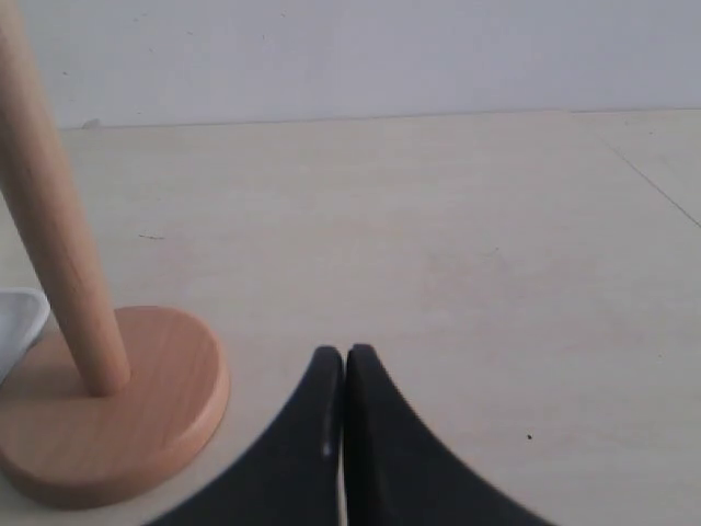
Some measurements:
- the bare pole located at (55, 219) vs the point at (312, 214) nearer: bare pole located at (55, 219)
